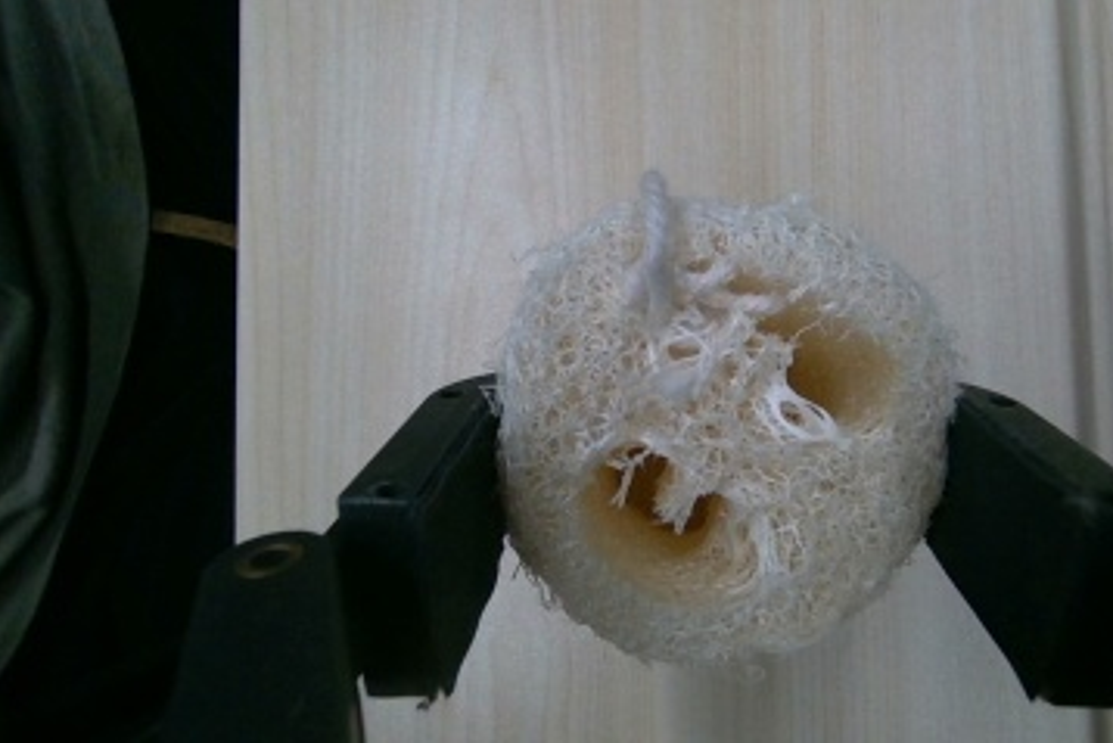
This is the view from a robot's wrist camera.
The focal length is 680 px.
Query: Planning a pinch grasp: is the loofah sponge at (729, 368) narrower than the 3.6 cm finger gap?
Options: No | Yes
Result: No
